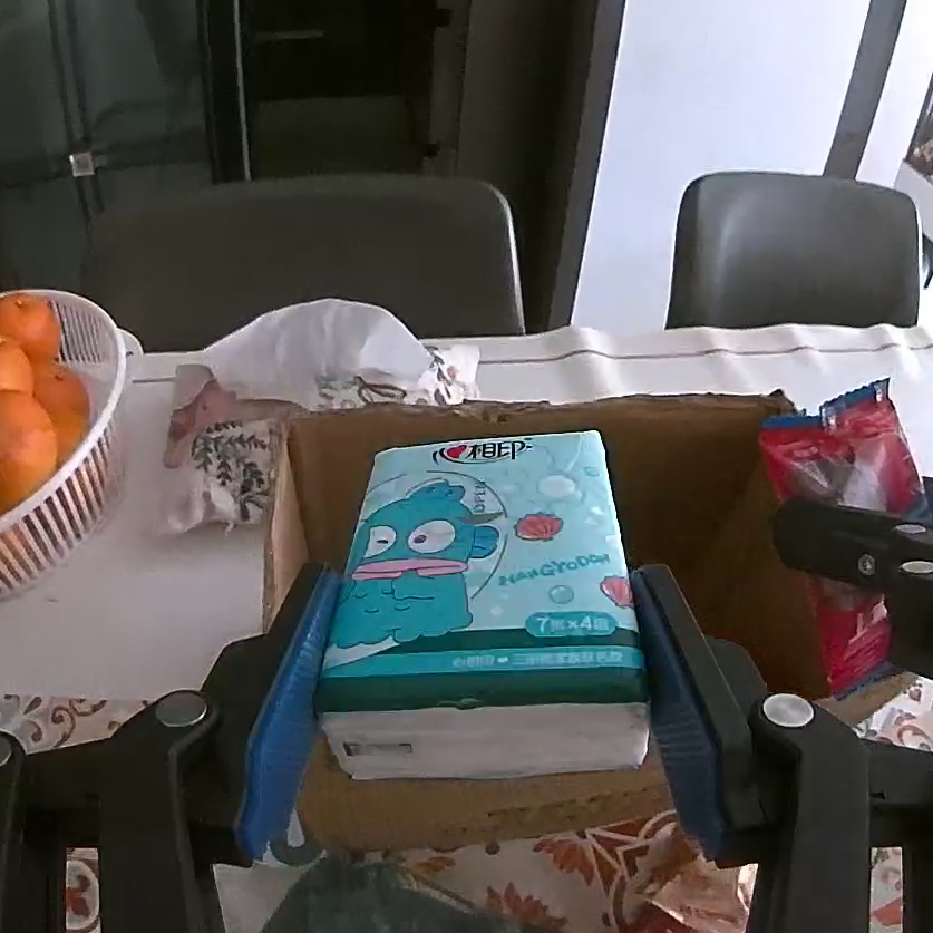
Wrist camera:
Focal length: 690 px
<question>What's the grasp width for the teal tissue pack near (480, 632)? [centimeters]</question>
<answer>4.9 cm.</answer>
